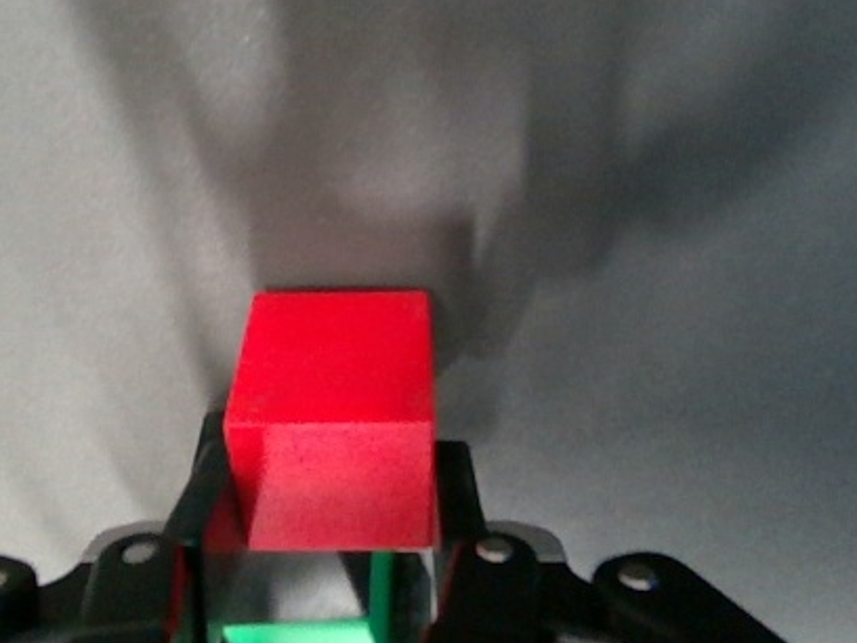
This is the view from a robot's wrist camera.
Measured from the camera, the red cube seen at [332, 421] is 13.9 cm away.
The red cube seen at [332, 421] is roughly 3.5 cm across.
